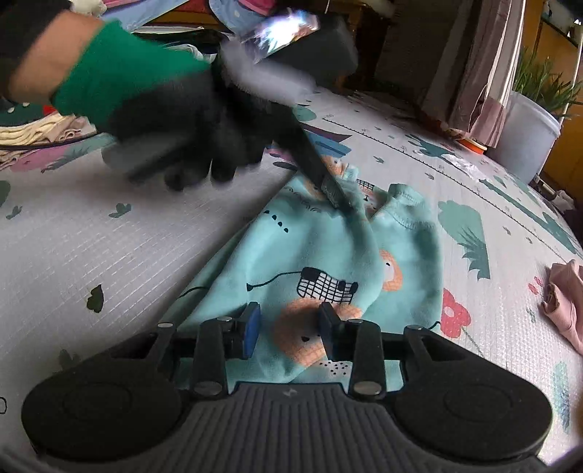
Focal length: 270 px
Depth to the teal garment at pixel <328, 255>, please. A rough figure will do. 19 cm
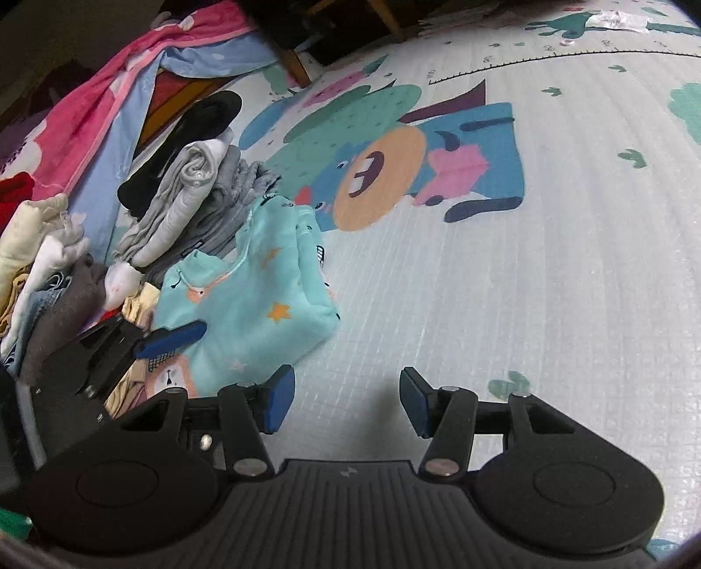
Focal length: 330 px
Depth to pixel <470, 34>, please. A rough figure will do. 48 cm
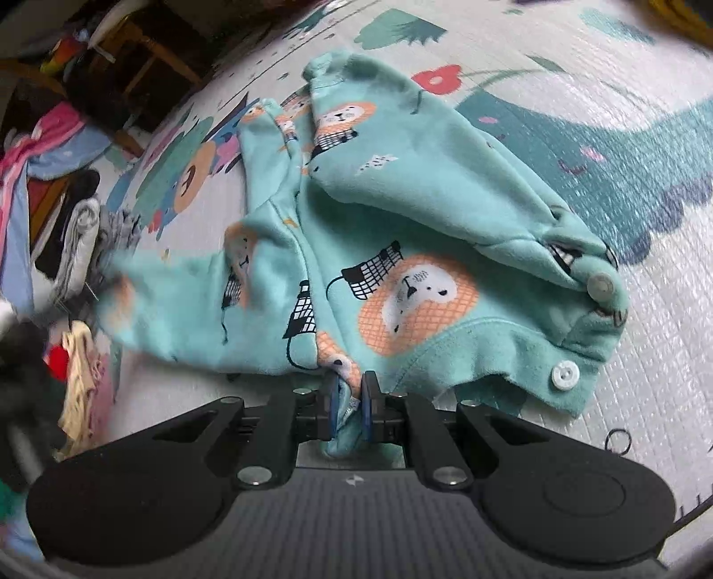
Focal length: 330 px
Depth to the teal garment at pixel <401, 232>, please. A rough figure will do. 18 cm
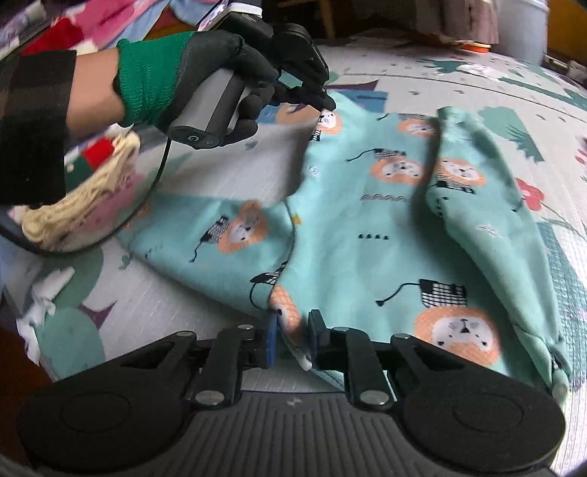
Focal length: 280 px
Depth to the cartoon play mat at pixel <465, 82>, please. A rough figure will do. 50 cm
